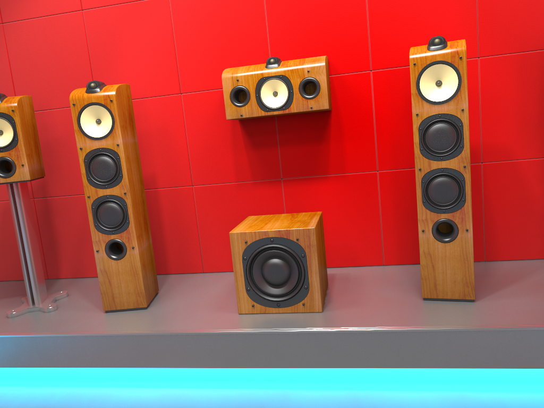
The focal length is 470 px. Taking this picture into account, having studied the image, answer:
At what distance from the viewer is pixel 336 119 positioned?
2399 millimetres

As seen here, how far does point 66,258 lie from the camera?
111 inches

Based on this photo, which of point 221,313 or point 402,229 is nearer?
point 221,313

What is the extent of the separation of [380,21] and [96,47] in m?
1.51

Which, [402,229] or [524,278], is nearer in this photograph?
[524,278]

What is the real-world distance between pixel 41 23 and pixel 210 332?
77.7 inches

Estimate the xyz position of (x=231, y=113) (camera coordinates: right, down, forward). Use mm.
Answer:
(-192, -434, 2260)

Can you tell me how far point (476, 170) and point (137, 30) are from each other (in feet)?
6.20

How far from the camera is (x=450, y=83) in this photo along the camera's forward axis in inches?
70.4

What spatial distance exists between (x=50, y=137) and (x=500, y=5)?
2.45 meters

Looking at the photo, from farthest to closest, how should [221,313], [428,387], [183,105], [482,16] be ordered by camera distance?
[183,105] → [482,16] → [221,313] → [428,387]

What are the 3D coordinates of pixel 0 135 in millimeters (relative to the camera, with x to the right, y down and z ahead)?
(-1255, -316, 2180)

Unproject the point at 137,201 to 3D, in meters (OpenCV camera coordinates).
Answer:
(-0.63, -0.01, 2.19)

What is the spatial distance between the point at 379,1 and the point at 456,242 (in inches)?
47.8

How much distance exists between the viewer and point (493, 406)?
1619mm

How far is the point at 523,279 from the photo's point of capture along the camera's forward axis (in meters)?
2.09

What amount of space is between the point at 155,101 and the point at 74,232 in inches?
36.8

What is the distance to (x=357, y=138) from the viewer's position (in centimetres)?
240

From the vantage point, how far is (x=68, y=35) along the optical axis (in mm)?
2588

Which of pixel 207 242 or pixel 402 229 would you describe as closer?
pixel 402 229

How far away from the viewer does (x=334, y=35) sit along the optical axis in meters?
2.33

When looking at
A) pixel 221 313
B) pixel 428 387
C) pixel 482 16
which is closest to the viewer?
pixel 428 387

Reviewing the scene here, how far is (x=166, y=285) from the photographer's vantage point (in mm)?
2518
